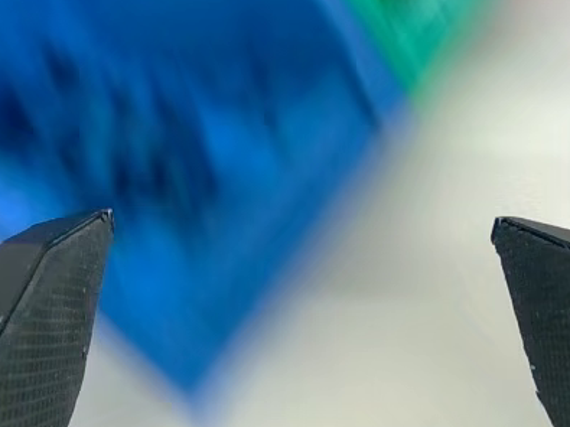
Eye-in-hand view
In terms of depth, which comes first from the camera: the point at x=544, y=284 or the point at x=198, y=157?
The point at x=544, y=284.

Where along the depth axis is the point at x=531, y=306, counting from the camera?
91 mm.

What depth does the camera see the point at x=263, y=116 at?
220 mm.

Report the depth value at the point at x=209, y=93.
228 mm.

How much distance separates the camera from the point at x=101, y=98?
230 mm.

